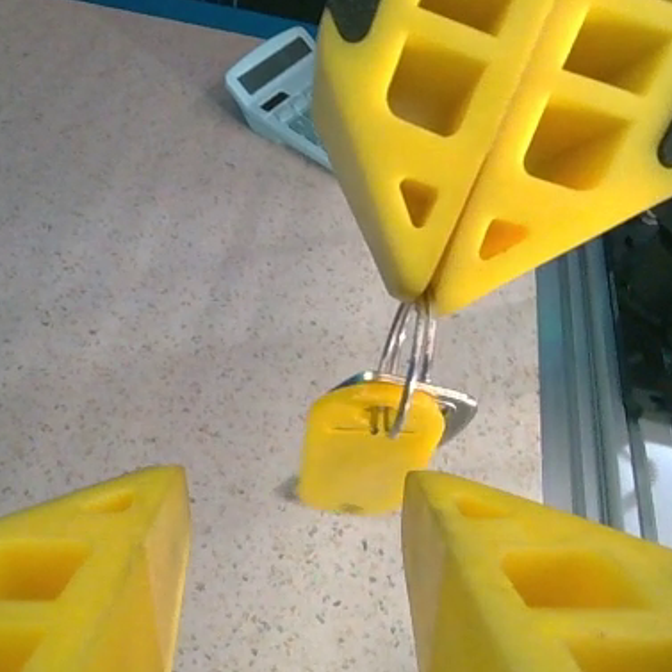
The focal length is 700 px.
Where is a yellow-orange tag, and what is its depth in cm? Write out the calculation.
Location: (353, 467)
Edge pixels: (305, 440), (431, 454)
Size in the image = √((431 - 305)² + (454 - 440)²) = 127 px
Real size ≈ 2.0 cm
Depth = focal length · real size / size in the image = 700 · 2.0 / 127 = 11.0 cm
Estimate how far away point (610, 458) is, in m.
0.419
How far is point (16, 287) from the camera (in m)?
0.462
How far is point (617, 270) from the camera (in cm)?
51.2
